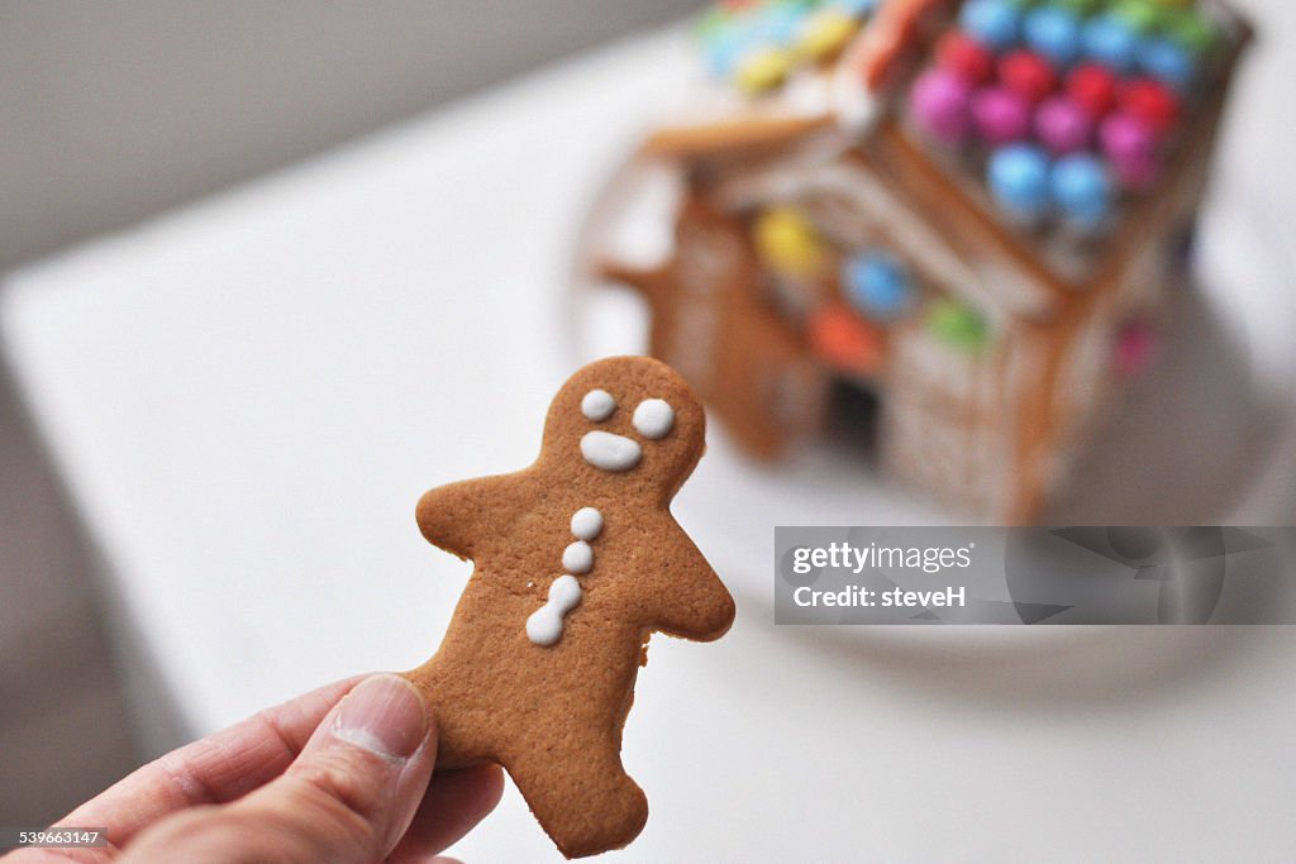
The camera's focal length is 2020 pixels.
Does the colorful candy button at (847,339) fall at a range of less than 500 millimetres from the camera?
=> yes
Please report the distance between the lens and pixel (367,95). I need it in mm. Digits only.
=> 497
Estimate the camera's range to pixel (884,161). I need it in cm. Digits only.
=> 33.7
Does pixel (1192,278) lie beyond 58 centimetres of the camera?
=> no
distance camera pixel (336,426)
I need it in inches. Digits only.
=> 16.0
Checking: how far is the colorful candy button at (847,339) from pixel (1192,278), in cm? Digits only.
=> 7.9
